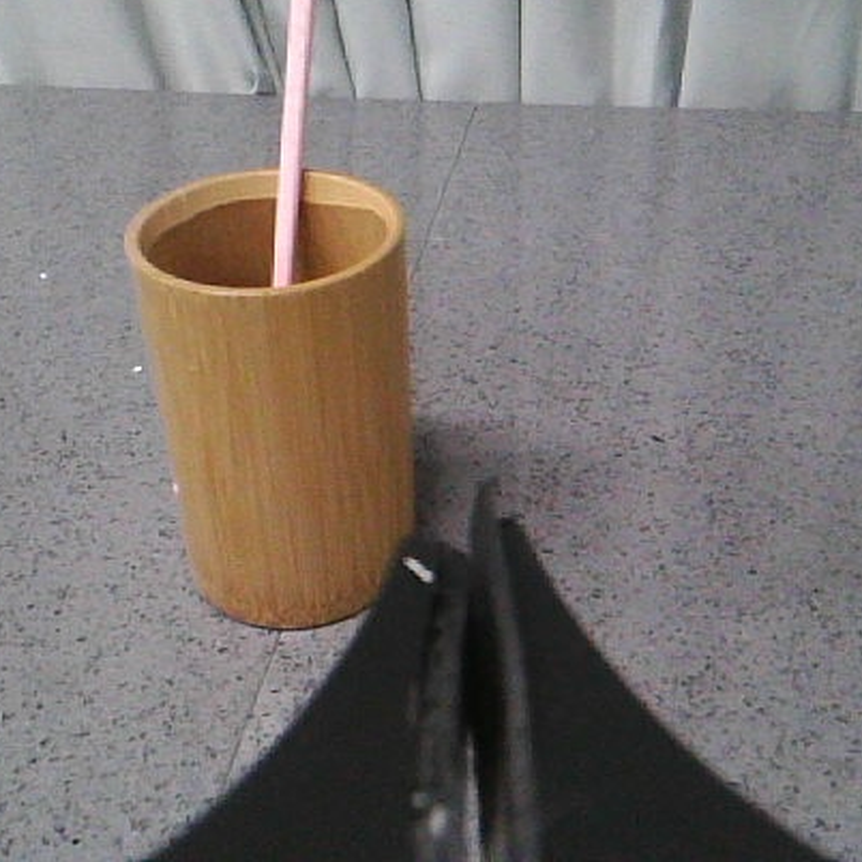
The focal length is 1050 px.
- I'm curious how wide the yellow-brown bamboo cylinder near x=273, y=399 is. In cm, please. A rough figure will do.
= 7
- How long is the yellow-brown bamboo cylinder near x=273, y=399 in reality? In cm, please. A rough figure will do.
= 15
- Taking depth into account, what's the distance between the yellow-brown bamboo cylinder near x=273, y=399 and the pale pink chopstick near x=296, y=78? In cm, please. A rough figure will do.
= 10
